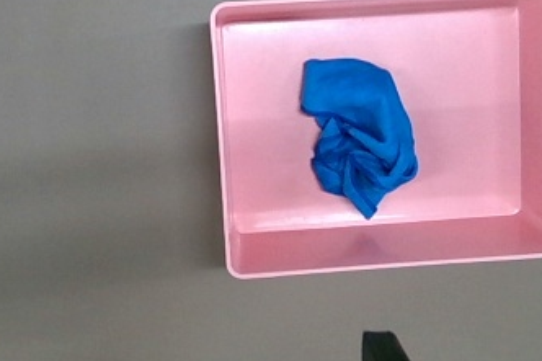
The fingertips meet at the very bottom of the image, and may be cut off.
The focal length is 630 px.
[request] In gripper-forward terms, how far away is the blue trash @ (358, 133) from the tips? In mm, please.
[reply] Roughly 418 mm.
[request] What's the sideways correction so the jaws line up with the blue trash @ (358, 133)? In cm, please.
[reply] Right 14.4 cm.
